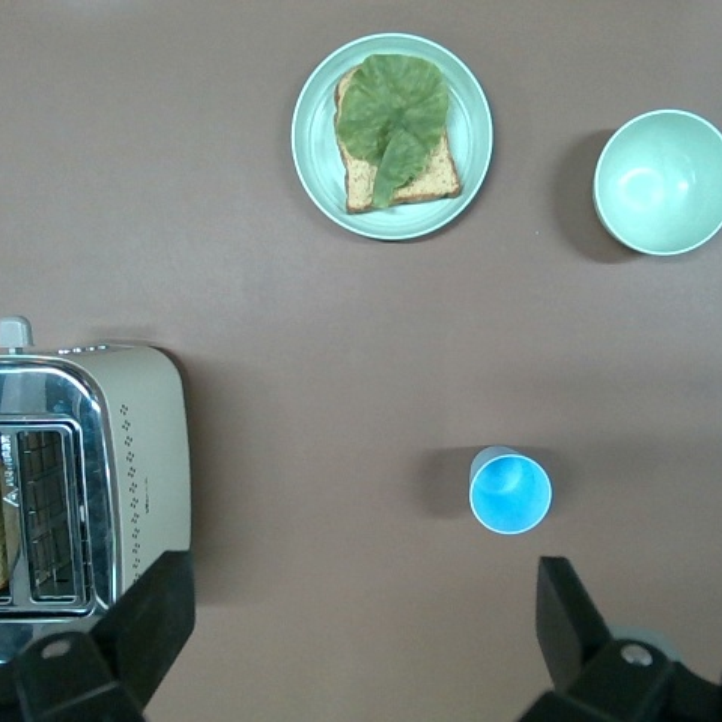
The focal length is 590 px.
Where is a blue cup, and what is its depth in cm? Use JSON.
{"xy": [510, 489], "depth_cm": 61.2}
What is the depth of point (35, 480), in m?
0.460
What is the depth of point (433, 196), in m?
0.590
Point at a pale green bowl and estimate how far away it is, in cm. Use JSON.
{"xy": [664, 187], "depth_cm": 58.8}
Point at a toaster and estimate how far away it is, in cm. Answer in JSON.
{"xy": [83, 424], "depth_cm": 44.7}
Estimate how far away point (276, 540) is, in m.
0.641
